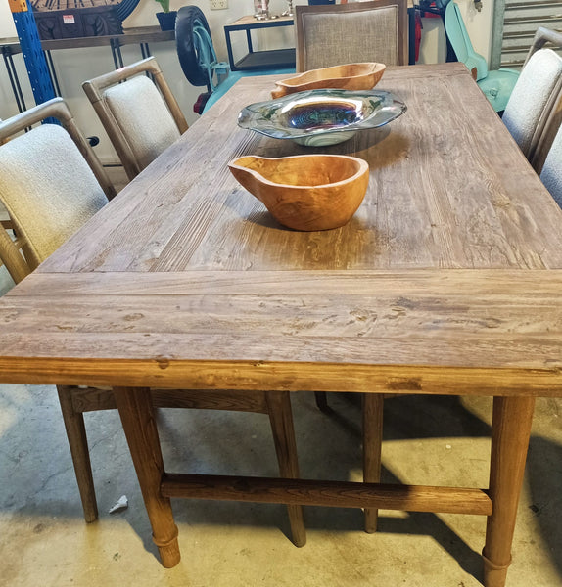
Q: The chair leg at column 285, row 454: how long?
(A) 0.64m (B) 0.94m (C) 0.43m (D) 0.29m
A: C
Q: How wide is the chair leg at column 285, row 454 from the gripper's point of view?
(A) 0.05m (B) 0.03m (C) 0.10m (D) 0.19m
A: A
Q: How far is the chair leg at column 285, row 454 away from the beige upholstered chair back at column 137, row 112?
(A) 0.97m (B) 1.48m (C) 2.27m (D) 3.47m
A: B
